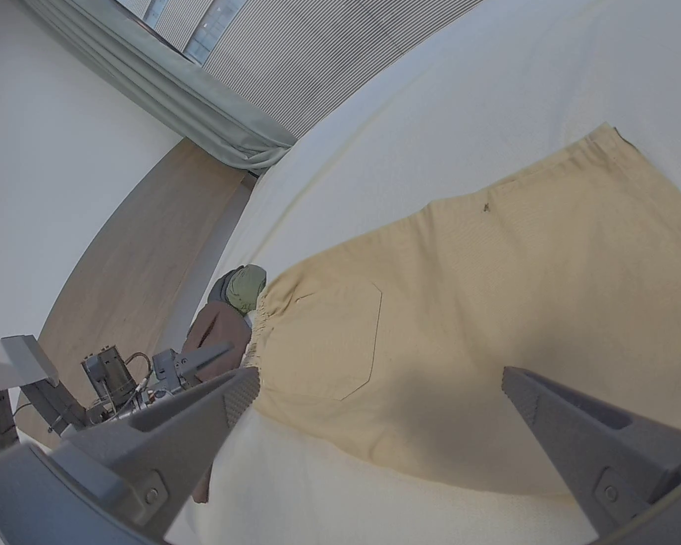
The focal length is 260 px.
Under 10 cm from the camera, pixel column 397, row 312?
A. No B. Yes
A
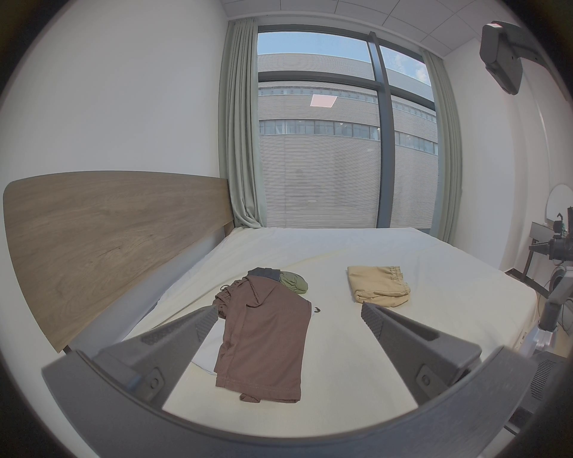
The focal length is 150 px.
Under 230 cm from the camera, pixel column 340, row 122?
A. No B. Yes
B
